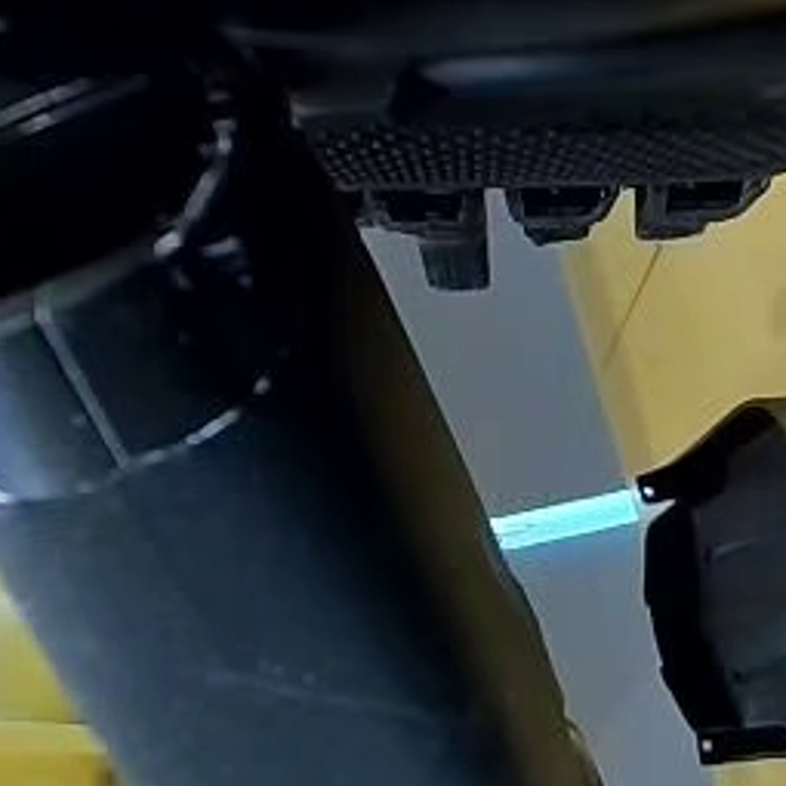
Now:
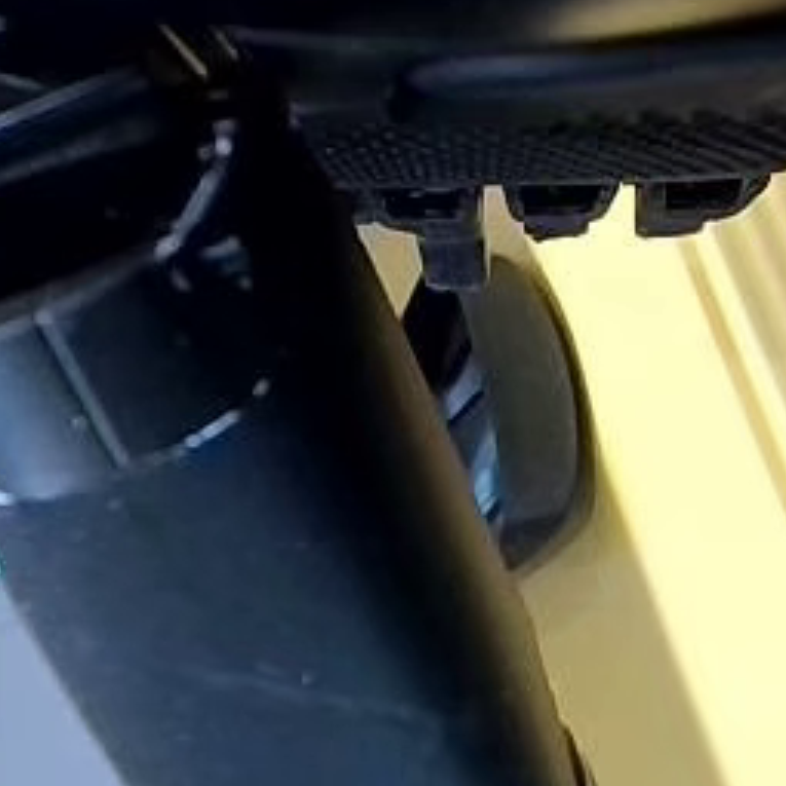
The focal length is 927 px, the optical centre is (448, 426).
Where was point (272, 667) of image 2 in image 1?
on the gripper
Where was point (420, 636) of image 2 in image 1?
on the gripper
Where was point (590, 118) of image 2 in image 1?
on the gripper
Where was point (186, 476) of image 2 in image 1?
on the gripper
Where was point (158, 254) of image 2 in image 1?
on the gripper
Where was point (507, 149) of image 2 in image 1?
on the gripper
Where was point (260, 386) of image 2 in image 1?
on the gripper
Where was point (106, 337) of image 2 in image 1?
on the gripper
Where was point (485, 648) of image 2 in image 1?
on the gripper
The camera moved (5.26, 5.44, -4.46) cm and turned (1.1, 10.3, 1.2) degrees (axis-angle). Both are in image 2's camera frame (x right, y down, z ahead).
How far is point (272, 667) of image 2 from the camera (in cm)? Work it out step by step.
In image 1: it moves with the camera, so can't triangulate
Depth ≈ 6.3 cm
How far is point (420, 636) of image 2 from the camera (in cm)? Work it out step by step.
In image 1: it moves with the camera, so can't triangulate
Depth ≈ 6.5 cm
